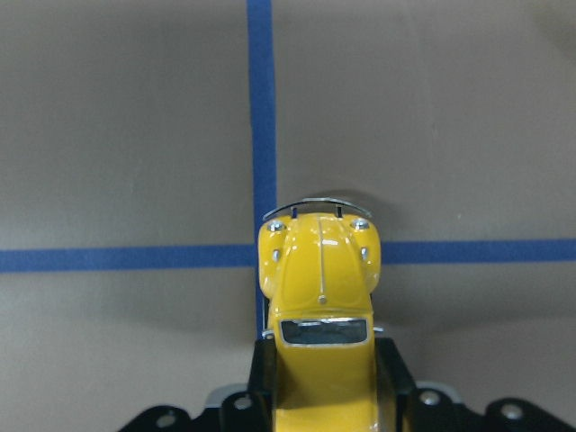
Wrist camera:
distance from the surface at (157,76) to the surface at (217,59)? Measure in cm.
About 2.7 cm
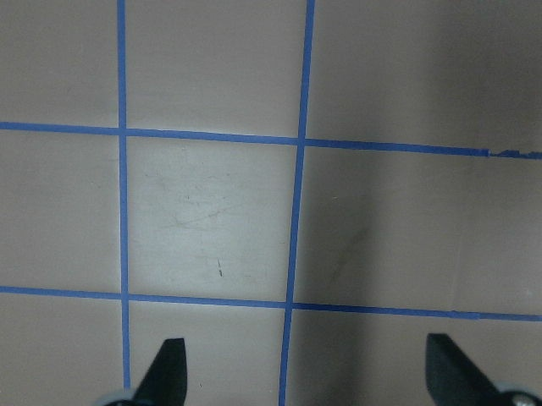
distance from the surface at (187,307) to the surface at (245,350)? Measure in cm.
About 11.0 cm
